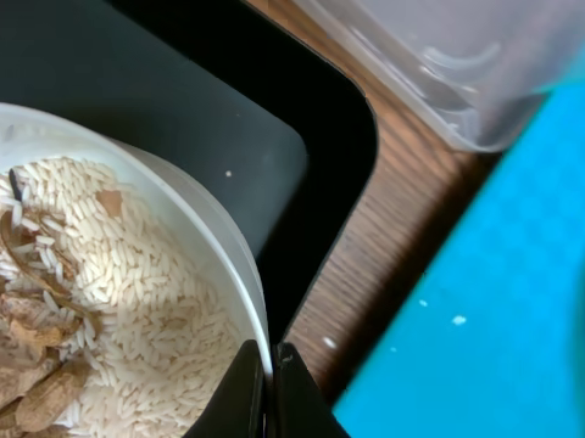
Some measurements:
Of pixel [374, 28] and pixel [67, 312], the one nearer the lens is pixel [67, 312].
Pixel [404, 263] appears at a camera distance of 0.186 metres.
The distance between the camera and pixel [417, 320] comes out to 0.185 metres.
By my estimate, pixel [71, 147] is 0.110 metres from the camera.
The range from the camera to pixel [267, 139] is 0.165 metres.
Pixel [572, 275] appears at a camera distance of 0.211 metres.
